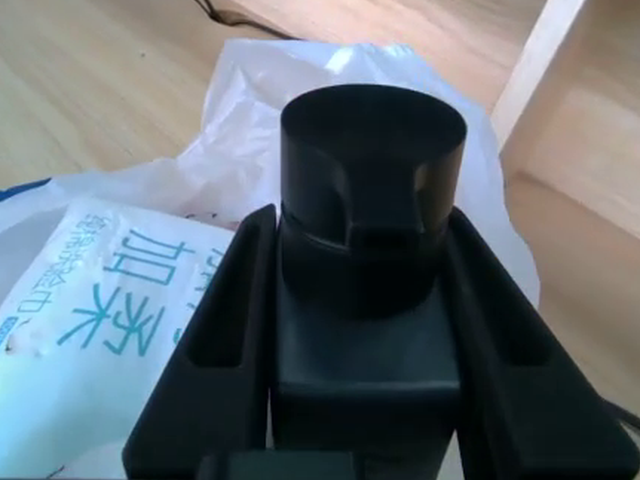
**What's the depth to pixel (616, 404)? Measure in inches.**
around 10.7 in

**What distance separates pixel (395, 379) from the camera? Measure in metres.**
around 0.081 m

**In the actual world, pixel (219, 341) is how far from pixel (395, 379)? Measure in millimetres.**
around 31 mm

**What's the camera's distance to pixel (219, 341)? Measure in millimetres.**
around 84 mm

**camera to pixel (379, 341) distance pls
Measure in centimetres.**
around 8.5 cm

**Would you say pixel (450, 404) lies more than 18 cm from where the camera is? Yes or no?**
no

